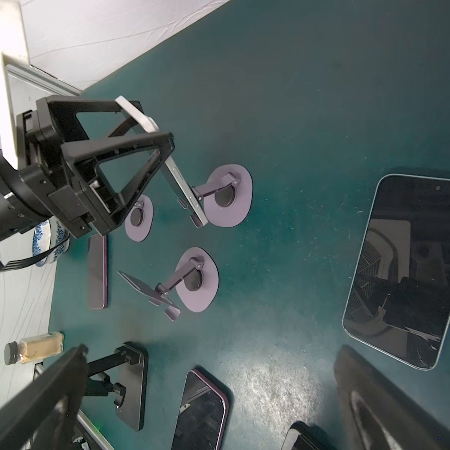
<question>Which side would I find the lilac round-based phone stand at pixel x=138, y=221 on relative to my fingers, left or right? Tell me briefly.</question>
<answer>Should be left.</answer>
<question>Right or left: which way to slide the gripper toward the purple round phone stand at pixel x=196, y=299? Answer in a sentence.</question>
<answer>I'd say left.</answer>
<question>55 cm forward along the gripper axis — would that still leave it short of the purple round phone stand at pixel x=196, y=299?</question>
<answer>Nope.</answer>
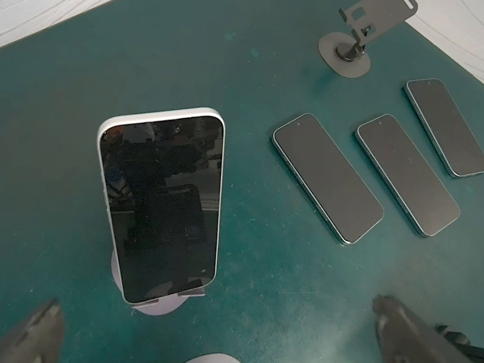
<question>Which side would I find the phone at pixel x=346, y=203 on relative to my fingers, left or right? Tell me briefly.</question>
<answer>Should be right.</answer>
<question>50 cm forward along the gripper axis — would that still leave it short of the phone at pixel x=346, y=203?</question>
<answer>Nope.</answer>
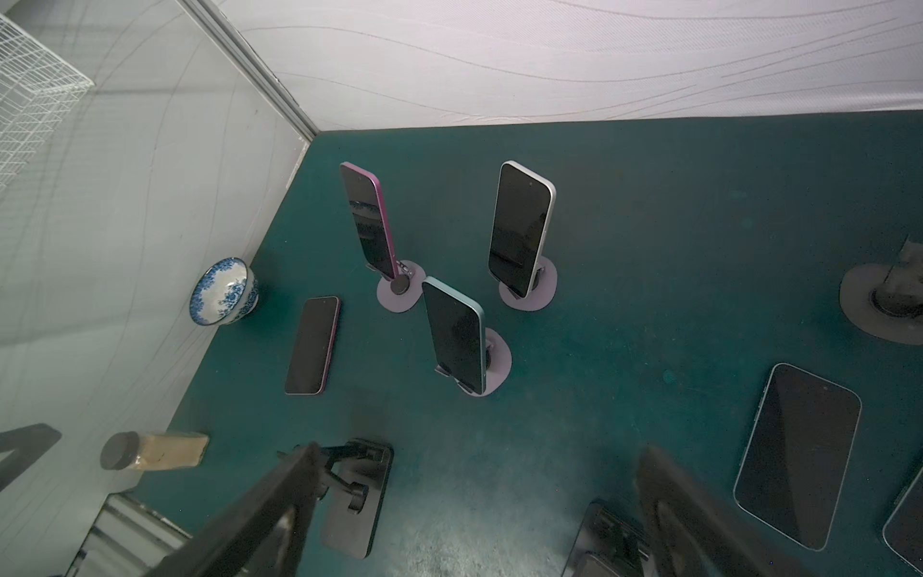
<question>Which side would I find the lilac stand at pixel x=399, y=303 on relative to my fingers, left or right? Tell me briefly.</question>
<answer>Should be left.</answer>
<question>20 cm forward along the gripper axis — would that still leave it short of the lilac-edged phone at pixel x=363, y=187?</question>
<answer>Yep.</answer>
